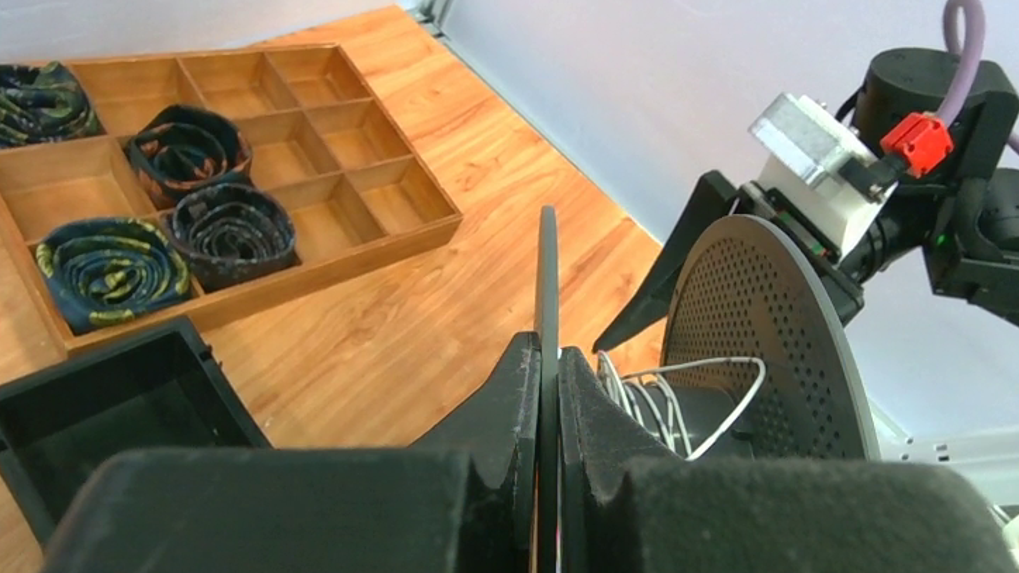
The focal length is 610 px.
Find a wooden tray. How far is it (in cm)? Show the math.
Pixel: (341, 171)
Endpoints: (5, 242), (382, 106)
Size in the image = sqrt((382 - 5)**2 + (242 - 106)**2) = 401 px
Physical size ~ 35.4 cm
Distance = focal length * physical size / size in the image = 610 * 35.4 / 401 = 53.9 cm
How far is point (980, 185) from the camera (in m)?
0.317
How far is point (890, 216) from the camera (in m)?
0.333
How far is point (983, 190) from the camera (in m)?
0.318
